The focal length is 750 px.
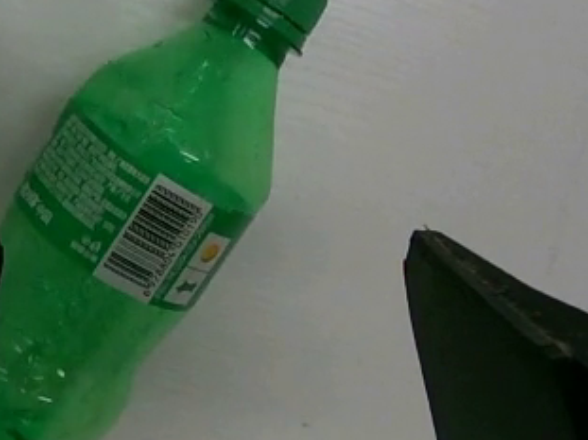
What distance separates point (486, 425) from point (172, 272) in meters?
0.10

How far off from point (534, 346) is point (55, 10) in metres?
0.18

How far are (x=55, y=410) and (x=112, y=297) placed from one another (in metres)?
0.04

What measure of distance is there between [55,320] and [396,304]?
13.3 centimetres

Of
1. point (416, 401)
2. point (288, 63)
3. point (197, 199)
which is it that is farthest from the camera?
point (416, 401)

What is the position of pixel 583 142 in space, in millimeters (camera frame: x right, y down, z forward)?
(104, -28, 277)

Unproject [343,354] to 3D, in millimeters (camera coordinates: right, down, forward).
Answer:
(17, 48, 277)

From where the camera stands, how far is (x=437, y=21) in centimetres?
24.9

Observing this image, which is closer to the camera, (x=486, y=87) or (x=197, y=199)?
(x=197, y=199)

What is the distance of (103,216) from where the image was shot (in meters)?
0.18

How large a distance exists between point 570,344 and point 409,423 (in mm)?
212

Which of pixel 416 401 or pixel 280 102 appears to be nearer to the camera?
pixel 280 102

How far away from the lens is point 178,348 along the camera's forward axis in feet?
0.85

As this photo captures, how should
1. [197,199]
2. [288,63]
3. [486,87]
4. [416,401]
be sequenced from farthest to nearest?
[416,401], [486,87], [288,63], [197,199]

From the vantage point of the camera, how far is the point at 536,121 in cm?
27.0

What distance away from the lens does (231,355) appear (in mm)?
266

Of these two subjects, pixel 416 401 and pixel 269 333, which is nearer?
pixel 269 333

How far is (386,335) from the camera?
0.28 m

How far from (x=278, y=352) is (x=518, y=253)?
9.6 cm

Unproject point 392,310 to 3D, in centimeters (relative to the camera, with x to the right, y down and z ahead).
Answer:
(3.5, 3.3, 27.7)

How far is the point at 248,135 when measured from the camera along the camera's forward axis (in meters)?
0.19

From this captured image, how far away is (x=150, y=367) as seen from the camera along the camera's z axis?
0.850 feet

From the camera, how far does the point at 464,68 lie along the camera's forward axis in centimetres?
25.7
